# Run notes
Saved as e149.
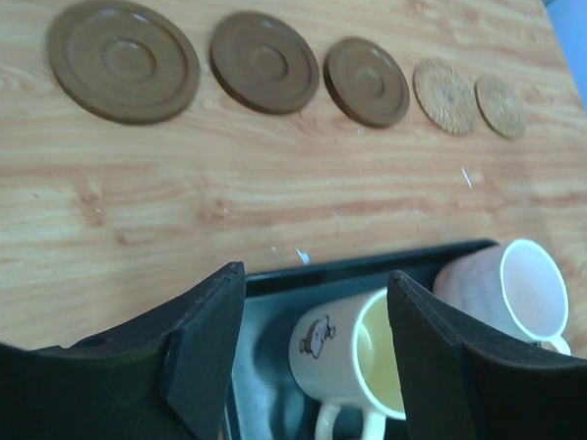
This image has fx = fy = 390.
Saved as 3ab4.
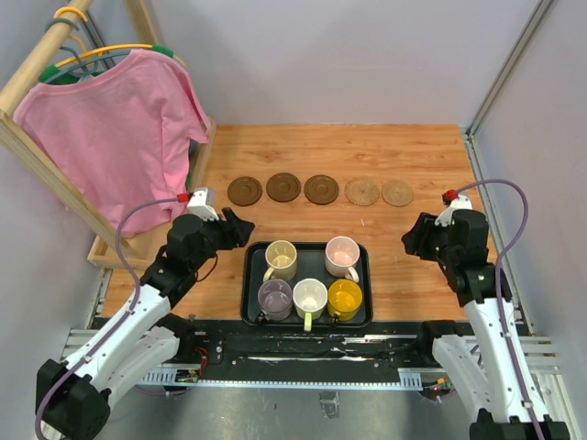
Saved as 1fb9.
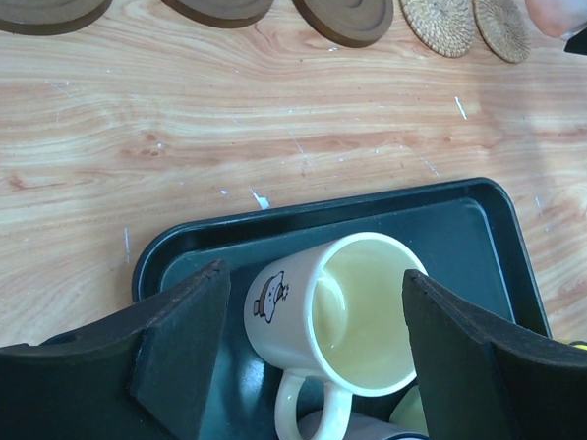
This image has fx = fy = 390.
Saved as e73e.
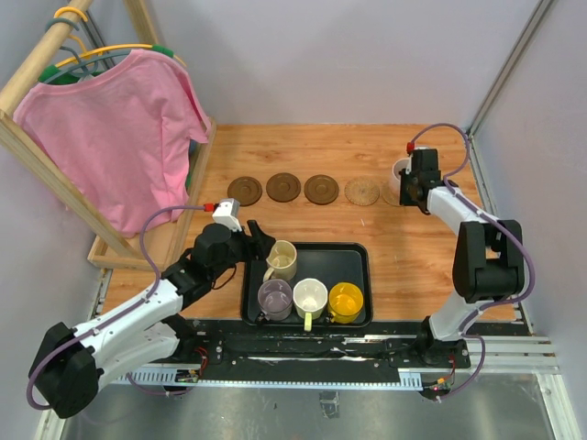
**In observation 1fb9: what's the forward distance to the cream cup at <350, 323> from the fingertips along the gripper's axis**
Looks like 40 millimetres.

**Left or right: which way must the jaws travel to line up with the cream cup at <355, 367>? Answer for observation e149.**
Easy: right.

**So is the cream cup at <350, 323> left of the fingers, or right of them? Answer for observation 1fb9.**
Right, as far as I can tell.

